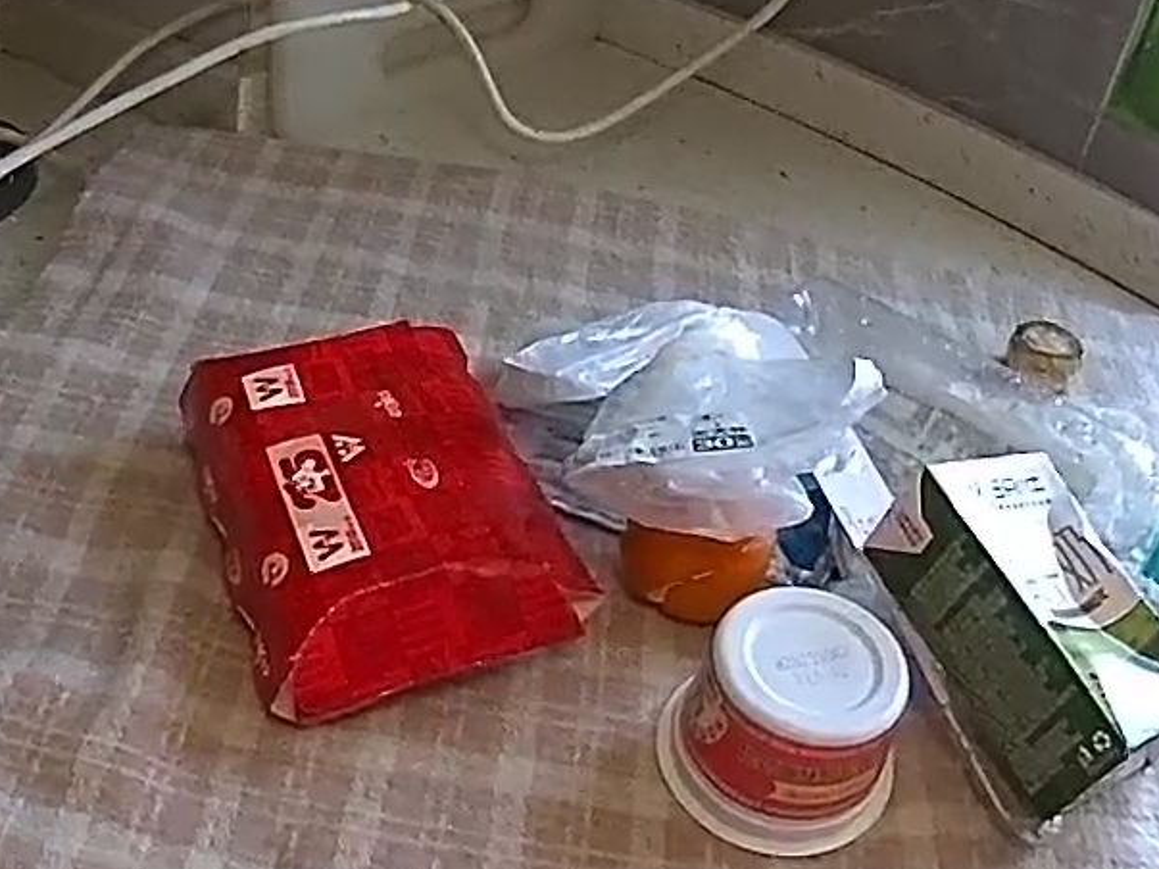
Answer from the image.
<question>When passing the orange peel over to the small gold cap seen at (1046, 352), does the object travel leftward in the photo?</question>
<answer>no</answer>
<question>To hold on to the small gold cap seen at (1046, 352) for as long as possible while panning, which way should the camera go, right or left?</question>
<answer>right</answer>
